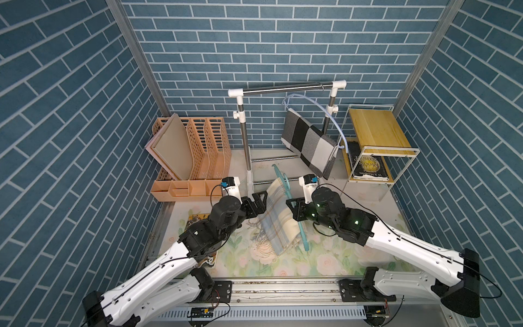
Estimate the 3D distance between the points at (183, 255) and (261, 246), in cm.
44.4
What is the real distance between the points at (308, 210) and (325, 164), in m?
0.348
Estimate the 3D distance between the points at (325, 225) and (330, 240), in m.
0.366
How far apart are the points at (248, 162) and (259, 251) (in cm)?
41.9
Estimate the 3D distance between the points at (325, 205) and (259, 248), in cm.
45.5
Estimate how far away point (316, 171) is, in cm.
97.0
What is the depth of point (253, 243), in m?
0.873
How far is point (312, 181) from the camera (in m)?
0.634
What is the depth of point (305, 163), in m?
1.018
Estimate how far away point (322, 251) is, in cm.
85.6
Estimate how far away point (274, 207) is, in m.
0.853
